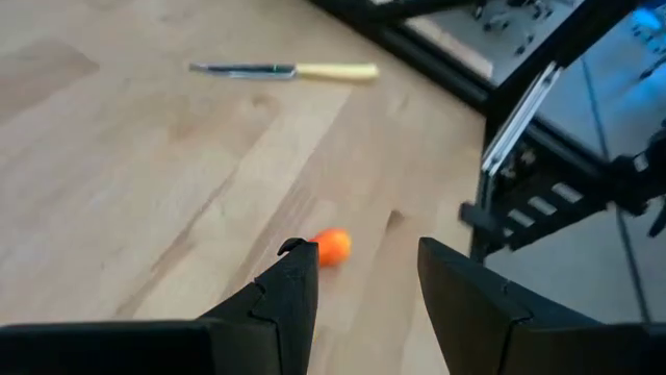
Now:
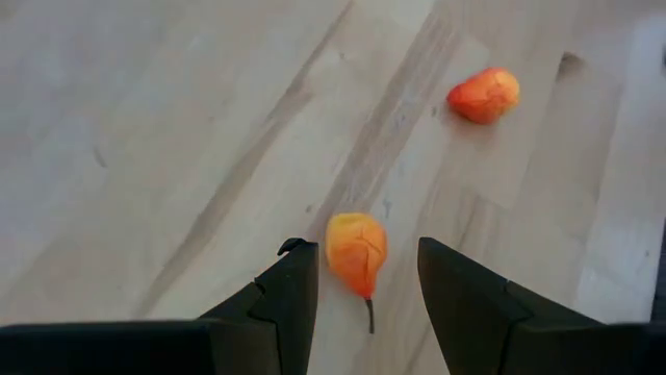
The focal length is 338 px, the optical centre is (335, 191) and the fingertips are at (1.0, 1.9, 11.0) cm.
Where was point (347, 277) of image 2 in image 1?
out of view
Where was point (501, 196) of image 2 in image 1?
[340, 324]
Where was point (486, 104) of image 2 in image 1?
[327, 255]
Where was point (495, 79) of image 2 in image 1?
[334, 237]
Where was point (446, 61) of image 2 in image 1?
[305, 217]
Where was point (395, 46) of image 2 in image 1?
[267, 204]
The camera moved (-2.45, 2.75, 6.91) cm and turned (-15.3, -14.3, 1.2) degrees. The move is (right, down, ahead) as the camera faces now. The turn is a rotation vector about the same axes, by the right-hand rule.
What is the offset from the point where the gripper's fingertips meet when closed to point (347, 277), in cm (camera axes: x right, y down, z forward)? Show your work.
Same point in image 1: out of view, so can't triangulate
Depth ~ 14.4 cm
Right of the camera = (x - centre x) * depth / focal length = (347 - 335) * 14.4 / 338 = 0.5 cm
Down from the camera = (y - centre y) * depth / focal length = (277 - 191) * 14.4 / 338 = 3.7 cm
Offset = (right, down, depth) - fingertips = (0.5, 3.7, 14.4) - (1.0, 1.9, 11.0) = (-0.5, 1.8, 3.4) cm
Between the fingers? no
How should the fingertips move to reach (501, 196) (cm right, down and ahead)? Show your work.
Same point in image 1: (340, 324)
Lens distortion: small
Corrected for the turn = (340, 324) rotated by (15.3, 14.3, -1.2) degrees = (426, 229)
Disparity in x = 426 - 501 = -75 px
Pixels from centre = 426 - 335 = 91 px
Depth = (focal length * move right - pixels from centre * move ahead) / disparity = (338 * (-2.45) - 91 * 6.91) / (-75) = (-828.1 - 628.81) / (-75) = -1456.91 / (-75) = 19.4 cm
Right of the camera = (x - centre x) * depth / focal length = (501 - 335) * 19.4 / 338 = 9.5 cm
Down from the camera = (y - centre y) * depth / focal length = (196 - 191) * 19.4 / 338 = 0.3 cm
Offset = (right, down, depth) - fingertips = (9.5, 0.3, 19.4) - (1.0, 1.9, 11.0) = (8.5, -1.6, 8.4) cm
Between the fingers? no
